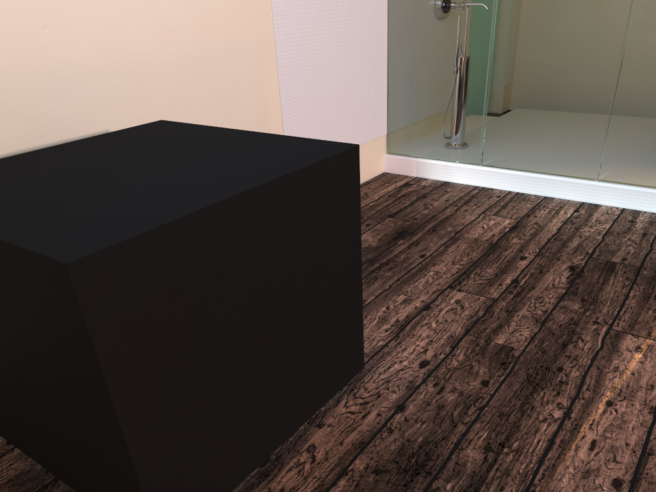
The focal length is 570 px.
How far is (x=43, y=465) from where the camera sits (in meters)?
1.58

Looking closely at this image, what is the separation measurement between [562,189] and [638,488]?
219 centimetres

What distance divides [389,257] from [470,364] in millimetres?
886

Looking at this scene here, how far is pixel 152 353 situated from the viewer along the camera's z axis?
111cm

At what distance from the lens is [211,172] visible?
1.34m

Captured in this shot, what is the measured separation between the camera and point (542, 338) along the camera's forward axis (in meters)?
2.04

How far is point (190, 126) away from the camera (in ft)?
6.00

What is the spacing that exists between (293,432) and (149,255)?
2.74 feet

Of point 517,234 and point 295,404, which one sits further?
point 517,234

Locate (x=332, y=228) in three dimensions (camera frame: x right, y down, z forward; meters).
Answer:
(0.01, -0.11, 1.52)

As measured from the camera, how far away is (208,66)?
2.47 meters

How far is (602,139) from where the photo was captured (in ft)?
10.1

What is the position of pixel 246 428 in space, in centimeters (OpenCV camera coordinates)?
(-21, 41, 146)

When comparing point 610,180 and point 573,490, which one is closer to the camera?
point 573,490

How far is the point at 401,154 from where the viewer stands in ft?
12.6

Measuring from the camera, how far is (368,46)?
3.42 m

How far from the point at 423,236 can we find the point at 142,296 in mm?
2052

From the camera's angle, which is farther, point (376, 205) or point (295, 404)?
point (376, 205)

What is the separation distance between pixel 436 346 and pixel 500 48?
2010 mm

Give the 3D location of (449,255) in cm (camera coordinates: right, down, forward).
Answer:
(58, -6, 269)

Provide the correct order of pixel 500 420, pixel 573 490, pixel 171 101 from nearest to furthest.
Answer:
pixel 573 490 < pixel 500 420 < pixel 171 101

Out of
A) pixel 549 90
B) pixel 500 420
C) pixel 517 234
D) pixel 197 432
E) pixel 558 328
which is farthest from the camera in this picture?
pixel 549 90

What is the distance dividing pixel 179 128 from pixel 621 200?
248 centimetres
